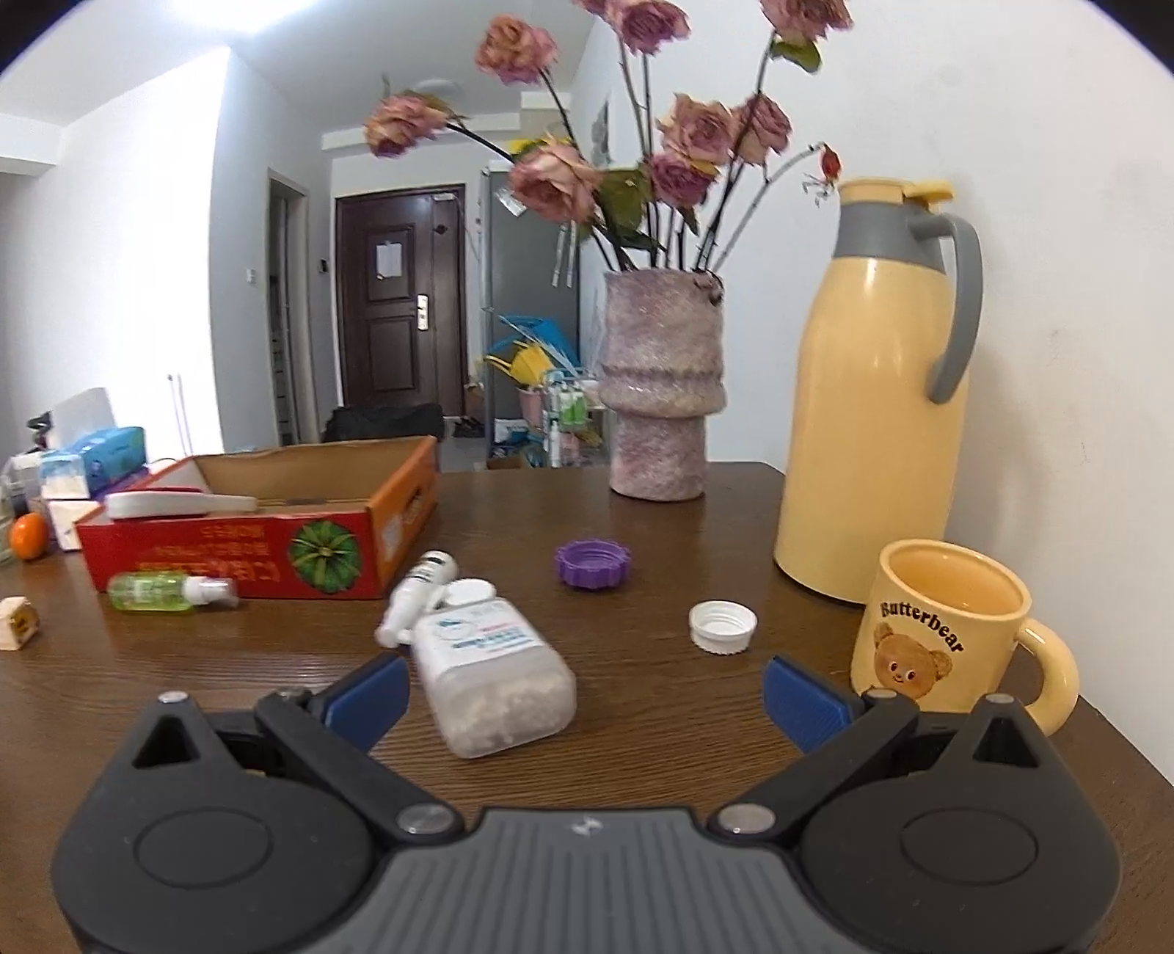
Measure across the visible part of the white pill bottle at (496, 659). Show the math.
Actual span ≈ 6.4 cm
Endpoints: (425, 693), (544, 638)
Span in the image = √((544 − 425)² + (693 − 638)²) = 131 px
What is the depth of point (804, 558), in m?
0.39
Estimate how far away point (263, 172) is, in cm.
244.0
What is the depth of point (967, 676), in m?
0.22
